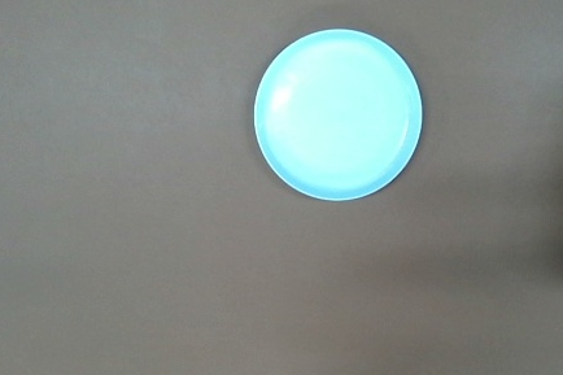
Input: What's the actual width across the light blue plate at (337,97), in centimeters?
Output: 18.3
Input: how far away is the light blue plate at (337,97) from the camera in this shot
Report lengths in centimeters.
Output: 56.3
